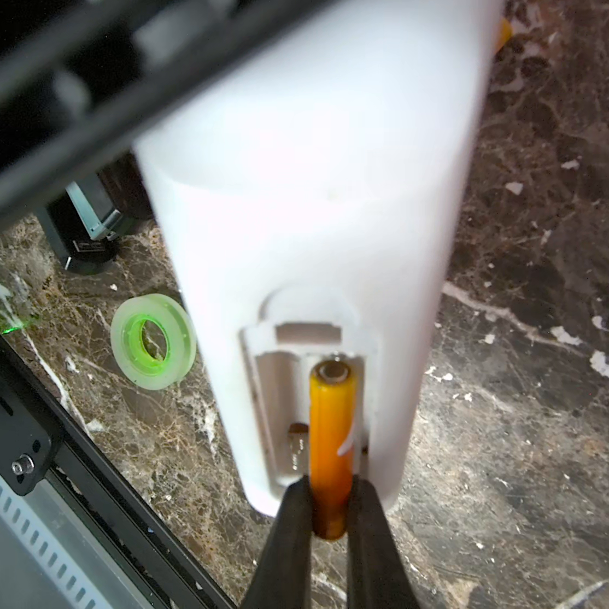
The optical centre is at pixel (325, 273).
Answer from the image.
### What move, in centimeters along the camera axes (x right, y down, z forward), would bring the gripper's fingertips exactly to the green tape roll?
[-10.0, -0.9, 11.7]

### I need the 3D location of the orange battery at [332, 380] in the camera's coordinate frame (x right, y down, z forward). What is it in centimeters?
[0.1, 1.7, 7.5]

